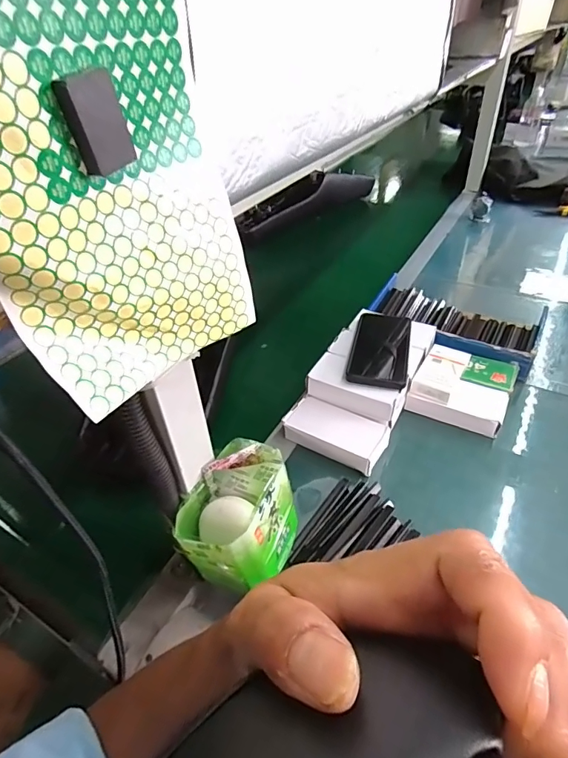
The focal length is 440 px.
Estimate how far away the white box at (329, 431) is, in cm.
56.7
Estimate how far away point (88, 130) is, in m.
0.197
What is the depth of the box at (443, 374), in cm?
61.6
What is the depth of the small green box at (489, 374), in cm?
62.7
